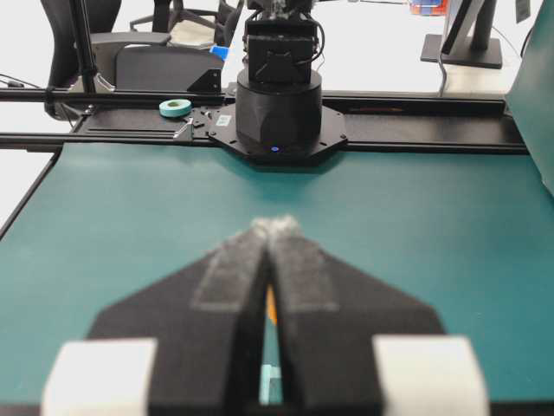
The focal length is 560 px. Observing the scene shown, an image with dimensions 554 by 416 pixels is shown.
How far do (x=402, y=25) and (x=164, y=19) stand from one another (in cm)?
131.6

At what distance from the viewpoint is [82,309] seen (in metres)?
0.527

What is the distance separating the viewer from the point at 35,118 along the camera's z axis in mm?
901

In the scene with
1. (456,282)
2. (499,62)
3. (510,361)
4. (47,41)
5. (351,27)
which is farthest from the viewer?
(47,41)

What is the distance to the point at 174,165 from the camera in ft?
2.506

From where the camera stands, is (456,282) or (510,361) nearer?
(510,361)

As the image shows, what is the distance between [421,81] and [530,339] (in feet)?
1.985

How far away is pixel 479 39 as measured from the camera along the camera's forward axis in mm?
1108

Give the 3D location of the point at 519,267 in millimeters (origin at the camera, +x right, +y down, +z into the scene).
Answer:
(265, 56, 606)

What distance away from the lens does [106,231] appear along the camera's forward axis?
631mm

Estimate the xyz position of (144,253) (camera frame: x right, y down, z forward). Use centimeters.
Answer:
(-13.9, 4.1, 60.7)

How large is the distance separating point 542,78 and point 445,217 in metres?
0.212

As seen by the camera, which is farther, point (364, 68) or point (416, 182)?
point (364, 68)

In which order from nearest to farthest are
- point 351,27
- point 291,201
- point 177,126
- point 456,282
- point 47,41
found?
point 456,282 < point 291,201 < point 177,126 < point 351,27 < point 47,41

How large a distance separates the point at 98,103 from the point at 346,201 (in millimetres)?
443

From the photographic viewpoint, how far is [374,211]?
679 mm

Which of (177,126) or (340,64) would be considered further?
(340,64)

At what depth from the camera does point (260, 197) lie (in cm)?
70.0

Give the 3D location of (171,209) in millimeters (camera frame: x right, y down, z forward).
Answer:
(-122, -8, 678)

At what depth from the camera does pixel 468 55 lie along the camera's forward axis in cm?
108.8

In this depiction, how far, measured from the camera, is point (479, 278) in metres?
0.589

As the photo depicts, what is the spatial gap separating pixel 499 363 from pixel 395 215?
228 mm

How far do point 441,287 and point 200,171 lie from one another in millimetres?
348
